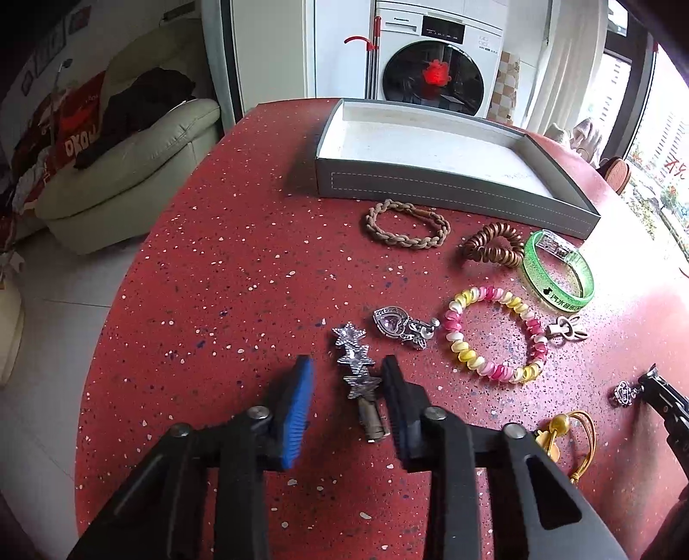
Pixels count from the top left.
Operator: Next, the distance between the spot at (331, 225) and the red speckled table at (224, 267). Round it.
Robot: roughly 8 cm
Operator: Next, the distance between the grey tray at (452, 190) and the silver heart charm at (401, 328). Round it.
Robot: roughly 13 cm
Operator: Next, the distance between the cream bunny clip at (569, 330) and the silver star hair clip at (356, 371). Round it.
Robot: roughly 15 cm
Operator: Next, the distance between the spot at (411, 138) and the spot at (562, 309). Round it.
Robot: roughly 26 cm
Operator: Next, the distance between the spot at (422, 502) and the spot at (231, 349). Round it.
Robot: roughly 13 cm
